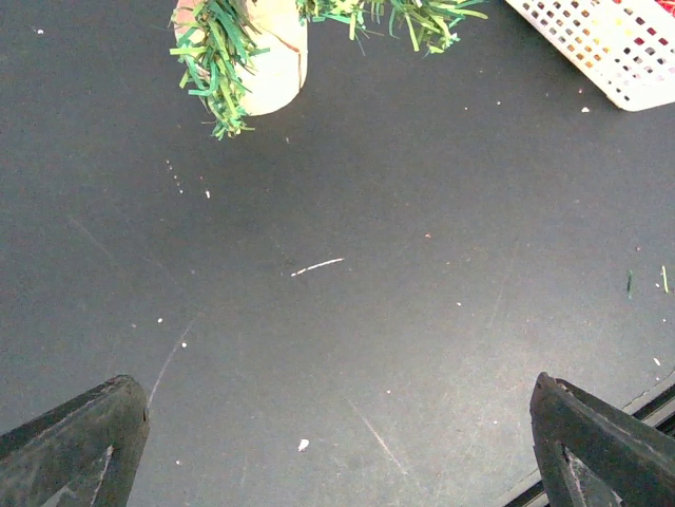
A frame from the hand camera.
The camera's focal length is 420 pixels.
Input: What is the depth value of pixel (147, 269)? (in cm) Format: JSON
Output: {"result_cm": 31.2}
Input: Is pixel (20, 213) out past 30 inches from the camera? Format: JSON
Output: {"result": false}
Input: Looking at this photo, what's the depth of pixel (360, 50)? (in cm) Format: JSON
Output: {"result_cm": 35.4}
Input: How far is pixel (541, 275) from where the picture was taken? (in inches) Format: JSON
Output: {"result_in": 13.2}
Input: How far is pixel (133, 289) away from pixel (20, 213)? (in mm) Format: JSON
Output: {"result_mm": 104}
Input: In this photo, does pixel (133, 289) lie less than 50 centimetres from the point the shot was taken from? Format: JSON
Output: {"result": true}
